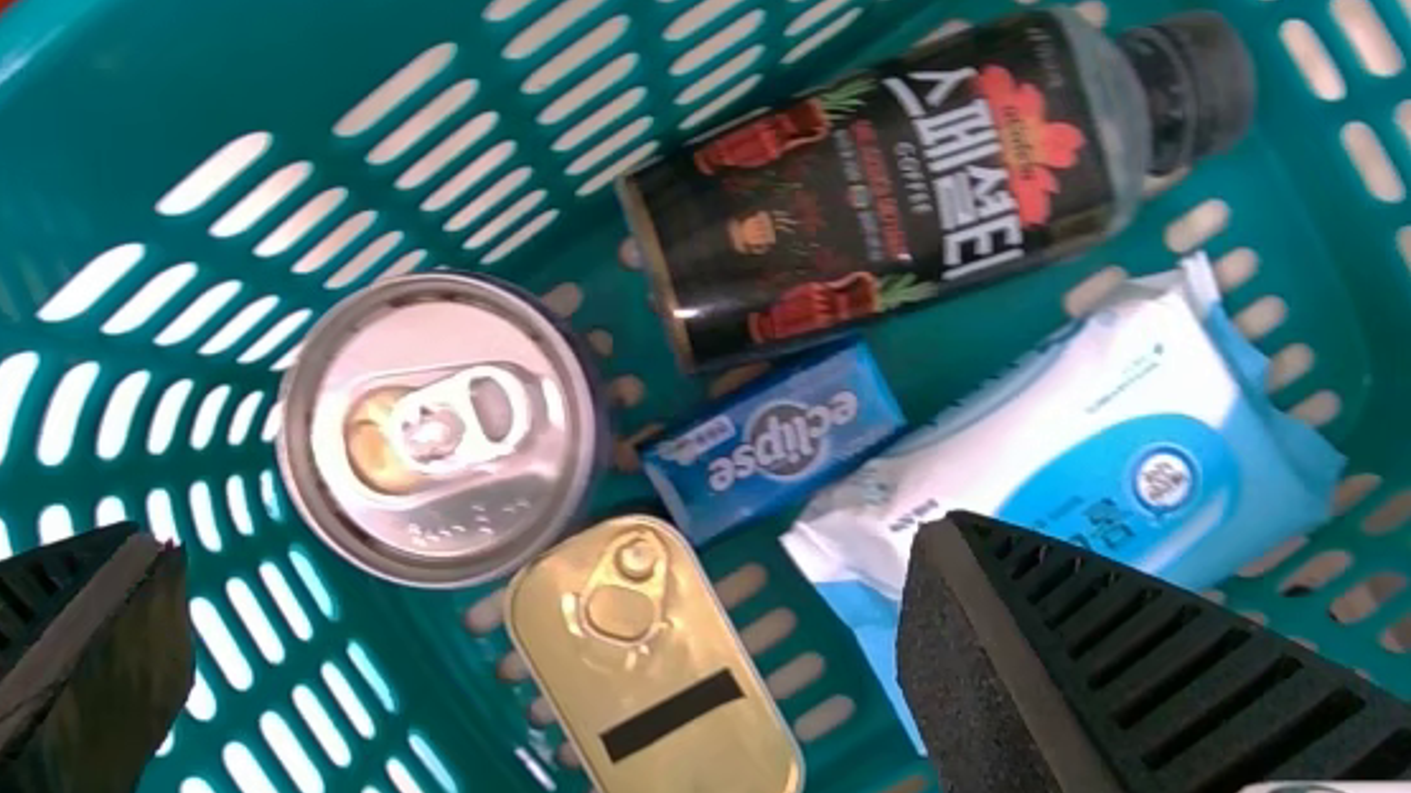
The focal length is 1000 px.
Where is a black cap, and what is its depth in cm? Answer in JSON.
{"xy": [1191, 90], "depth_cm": 25.2}
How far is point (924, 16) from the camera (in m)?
0.302
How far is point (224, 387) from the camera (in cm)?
25.1
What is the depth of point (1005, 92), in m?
0.242
